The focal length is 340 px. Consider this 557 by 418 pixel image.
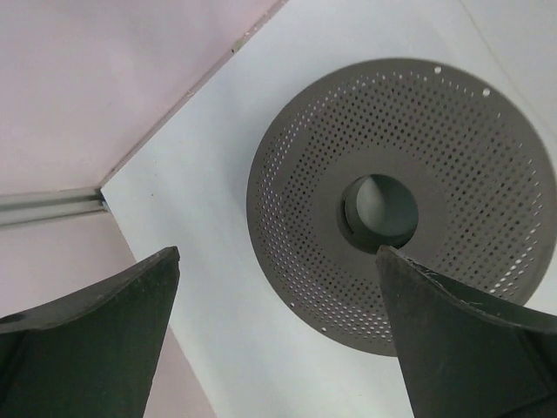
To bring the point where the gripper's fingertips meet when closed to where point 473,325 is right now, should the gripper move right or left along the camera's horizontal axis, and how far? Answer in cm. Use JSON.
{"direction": "right", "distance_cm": 4.4}

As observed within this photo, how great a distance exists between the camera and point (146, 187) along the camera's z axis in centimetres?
40.6

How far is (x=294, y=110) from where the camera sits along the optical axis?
0.239 metres

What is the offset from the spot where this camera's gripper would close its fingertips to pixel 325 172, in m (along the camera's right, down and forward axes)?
(0.032, -0.045, 0.087)

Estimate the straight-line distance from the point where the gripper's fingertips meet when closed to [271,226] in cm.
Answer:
11.0

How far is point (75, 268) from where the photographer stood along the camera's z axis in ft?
1.365

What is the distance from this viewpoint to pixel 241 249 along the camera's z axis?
1.177 feet

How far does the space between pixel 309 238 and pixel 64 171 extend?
29.6 cm

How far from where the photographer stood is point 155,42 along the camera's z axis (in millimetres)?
269

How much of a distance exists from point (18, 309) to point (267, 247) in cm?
29.0

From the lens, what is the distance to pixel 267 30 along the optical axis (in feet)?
1.020

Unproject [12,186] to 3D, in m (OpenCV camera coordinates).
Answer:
(-0.282, -0.026, 0.353)

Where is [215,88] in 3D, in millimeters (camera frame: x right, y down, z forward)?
(-67, -125, 344)

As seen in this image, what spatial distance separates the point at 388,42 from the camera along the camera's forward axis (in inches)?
10.55

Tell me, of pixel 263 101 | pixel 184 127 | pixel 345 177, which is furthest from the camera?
pixel 184 127

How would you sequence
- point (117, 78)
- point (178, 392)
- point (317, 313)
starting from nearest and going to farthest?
point (317, 313) < point (117, 78) < point (178, 392)

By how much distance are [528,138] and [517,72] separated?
83 millimetres

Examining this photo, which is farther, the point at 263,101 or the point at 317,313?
the point at 263,101

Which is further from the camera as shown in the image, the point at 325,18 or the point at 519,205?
the point at 325,18

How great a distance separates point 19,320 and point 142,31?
0.247 meters

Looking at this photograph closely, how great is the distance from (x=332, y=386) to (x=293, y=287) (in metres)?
0.145

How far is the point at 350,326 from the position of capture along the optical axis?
0.244 metres

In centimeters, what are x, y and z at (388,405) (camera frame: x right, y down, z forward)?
(9.9, 17.9, 31.2)

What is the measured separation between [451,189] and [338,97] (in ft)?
0.302

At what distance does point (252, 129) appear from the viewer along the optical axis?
333 millimetres

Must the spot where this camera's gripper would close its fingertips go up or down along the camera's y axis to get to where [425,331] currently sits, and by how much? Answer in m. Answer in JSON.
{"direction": "down", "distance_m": 0.018}

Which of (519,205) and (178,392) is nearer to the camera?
(519,205)
